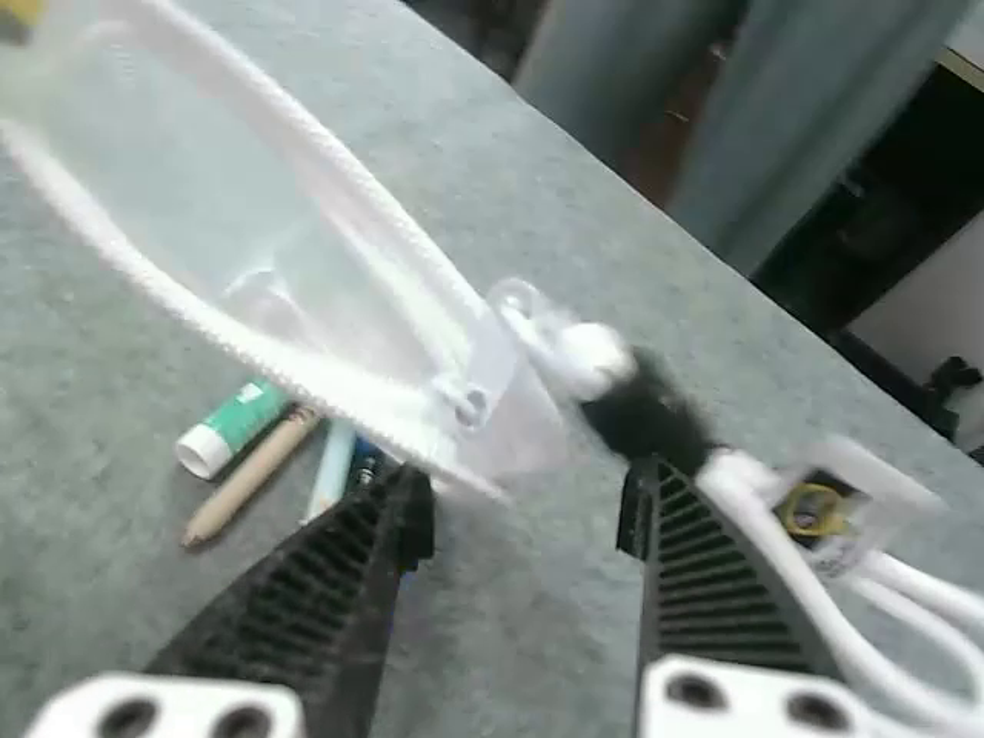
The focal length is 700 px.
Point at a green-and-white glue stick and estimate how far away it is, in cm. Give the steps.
Position in the image: (223, 434)
Opposite edges: (215, 409), (246, 443)
Apparent size = √((246 − 215)² + (443 − 409)²) = 46 px
Physical size ≈ 1.9 cm
Depth = focal length × physical size / apparent size = 700 × 1.9 / 46 = 28.9 cm
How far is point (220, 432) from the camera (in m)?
0.290
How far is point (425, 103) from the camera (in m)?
0.494
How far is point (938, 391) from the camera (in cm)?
151.9
